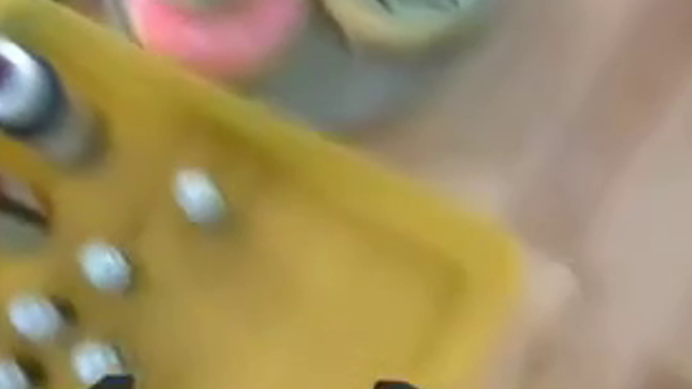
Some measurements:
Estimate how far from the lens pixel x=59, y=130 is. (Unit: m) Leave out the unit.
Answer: 0.32
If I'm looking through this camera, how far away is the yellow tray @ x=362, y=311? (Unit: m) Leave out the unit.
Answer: 0.37
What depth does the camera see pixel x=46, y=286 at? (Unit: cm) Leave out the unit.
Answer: 37
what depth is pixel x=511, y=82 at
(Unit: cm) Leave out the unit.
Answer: 39
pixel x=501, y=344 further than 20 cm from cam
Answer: yes
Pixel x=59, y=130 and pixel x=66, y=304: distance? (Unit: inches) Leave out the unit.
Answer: 4
